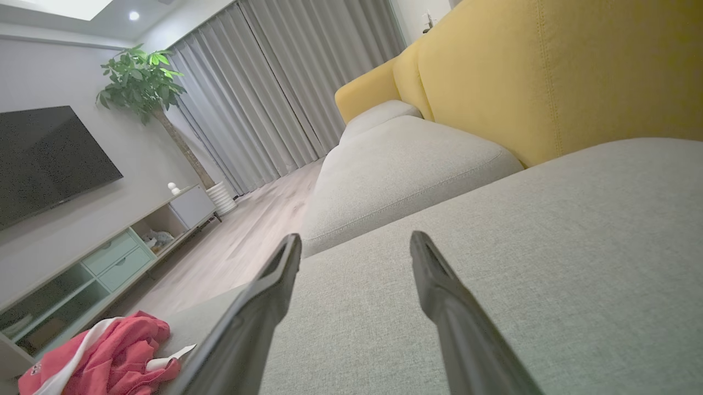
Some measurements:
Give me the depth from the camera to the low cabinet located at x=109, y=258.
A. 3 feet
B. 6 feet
B
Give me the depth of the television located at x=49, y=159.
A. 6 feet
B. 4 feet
A
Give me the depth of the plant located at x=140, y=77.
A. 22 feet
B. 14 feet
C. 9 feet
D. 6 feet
C
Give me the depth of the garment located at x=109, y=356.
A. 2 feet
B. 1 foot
B
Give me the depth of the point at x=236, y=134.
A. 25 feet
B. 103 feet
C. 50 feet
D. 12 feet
D
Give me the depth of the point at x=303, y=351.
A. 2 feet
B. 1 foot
B
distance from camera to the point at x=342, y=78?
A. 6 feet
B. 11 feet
B
